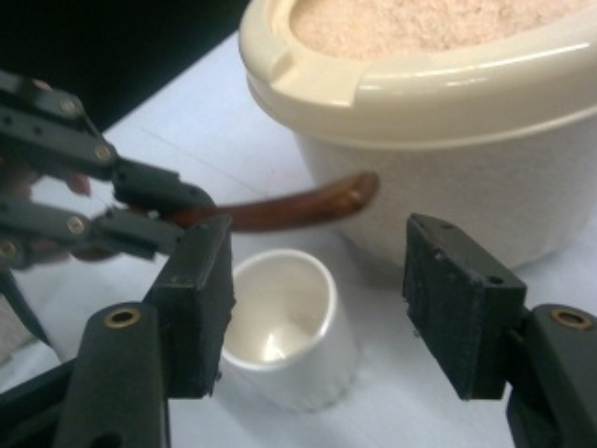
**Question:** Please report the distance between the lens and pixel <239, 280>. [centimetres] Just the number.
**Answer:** 20.9

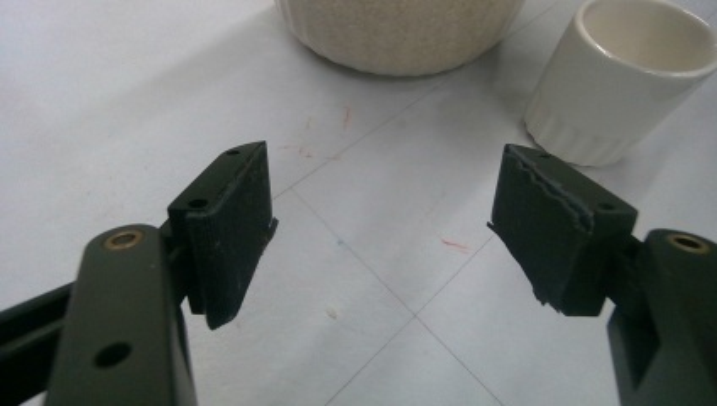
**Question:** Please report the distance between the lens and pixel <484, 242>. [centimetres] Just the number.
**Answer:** 18.6

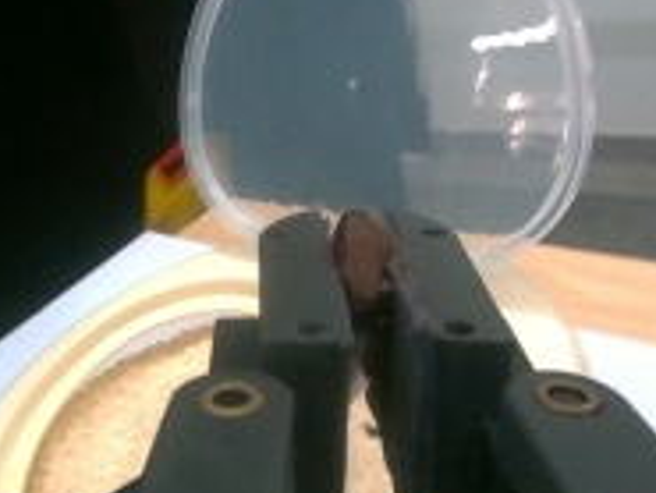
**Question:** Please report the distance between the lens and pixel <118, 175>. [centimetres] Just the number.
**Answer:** 145.4

